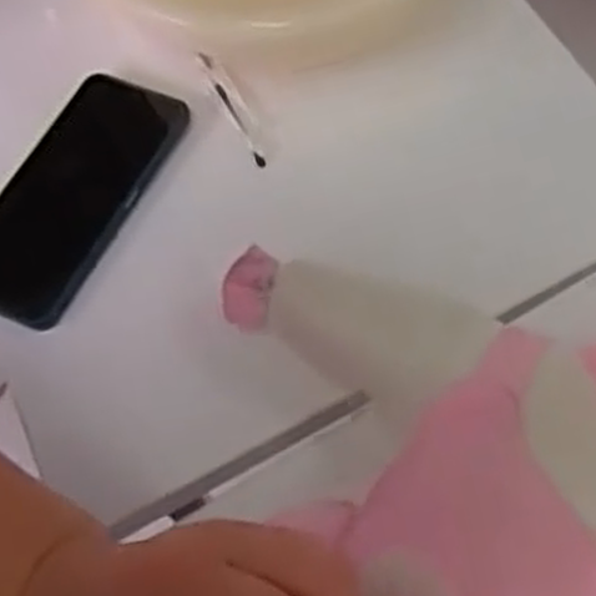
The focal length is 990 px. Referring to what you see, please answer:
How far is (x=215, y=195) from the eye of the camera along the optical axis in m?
0.623

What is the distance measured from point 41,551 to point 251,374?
231 millimetres

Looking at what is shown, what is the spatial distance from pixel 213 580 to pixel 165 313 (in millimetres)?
300

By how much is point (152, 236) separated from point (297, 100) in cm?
12.9

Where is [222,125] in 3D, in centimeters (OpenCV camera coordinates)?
(-4.8, -11.0, 63.6)

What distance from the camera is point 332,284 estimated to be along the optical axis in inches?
21.18

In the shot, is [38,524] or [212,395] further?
[212,395]

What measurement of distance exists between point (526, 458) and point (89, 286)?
0.286m

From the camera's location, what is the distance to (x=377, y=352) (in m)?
0.542

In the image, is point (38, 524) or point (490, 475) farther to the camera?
point (490, 475)

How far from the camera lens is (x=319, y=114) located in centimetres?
64.6

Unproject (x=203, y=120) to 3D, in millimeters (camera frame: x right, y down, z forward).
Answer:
(-60, -114, 640)

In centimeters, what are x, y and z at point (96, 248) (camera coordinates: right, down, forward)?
(-11.9, -3.1, 61.7)

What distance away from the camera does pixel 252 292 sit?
1.805ft

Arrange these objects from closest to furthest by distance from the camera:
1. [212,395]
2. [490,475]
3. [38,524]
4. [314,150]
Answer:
[38,524] < [490,475] < [212,395] < [314,150]

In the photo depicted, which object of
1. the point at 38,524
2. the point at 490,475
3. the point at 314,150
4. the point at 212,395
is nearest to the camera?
the point at 38,524

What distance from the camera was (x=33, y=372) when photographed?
593 millimetres

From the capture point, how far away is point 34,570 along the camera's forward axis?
1.129ft

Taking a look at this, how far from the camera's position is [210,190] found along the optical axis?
2.050 ft

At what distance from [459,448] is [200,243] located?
0.746ft

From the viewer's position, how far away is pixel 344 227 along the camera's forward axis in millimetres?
613

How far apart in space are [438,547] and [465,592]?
2.1 centimetres

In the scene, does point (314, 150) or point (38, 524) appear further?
point (314, 150)
